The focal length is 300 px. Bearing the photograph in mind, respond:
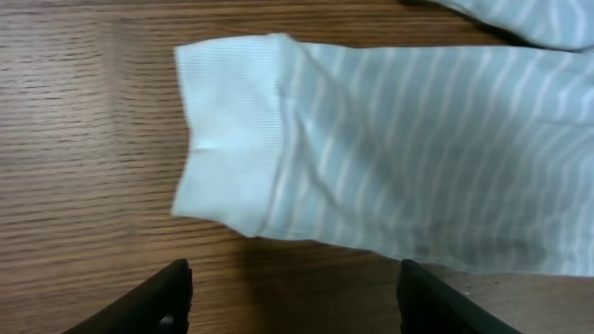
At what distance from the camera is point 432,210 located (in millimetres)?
140

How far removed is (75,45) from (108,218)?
0.06 m

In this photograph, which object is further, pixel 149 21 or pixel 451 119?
pixel 451 119

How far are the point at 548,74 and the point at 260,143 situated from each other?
139 millimetres

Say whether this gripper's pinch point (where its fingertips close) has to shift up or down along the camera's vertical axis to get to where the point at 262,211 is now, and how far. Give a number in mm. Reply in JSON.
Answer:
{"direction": "up", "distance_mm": 18}

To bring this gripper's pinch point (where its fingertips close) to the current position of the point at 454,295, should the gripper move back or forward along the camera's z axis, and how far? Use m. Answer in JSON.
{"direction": "back", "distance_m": 0.026}

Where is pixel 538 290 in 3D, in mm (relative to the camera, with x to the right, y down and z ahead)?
(129, 66, 159)

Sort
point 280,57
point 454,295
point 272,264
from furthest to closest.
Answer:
point 272,264
point 280,57
point 454,295

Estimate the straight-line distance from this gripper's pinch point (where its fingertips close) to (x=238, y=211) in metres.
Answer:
0.03

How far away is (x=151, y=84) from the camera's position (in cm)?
11.1

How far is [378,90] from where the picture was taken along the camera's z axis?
0.13m

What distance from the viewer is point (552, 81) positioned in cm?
14.1

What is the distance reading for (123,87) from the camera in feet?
0.36

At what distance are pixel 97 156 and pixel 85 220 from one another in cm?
2.6

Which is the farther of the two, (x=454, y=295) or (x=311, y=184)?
(x=311, y=184)

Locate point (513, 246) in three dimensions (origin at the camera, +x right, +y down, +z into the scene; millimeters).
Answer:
(110, 40, 151)

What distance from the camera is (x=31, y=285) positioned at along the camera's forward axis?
115mm

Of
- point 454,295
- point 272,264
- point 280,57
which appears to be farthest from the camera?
point 272,264

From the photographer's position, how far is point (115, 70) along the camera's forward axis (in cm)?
10.9

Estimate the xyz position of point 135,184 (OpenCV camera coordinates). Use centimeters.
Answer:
(-6.2, 0.6, 11.6)

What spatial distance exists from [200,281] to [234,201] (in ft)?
0.14

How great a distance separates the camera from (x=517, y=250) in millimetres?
152

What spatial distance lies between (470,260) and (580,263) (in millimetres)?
69

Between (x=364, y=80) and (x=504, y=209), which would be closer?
(x=364, y=80)

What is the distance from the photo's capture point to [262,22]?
11.5cm

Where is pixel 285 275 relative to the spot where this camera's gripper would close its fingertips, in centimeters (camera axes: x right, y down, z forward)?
(-0.4, 1.3, 3.7)
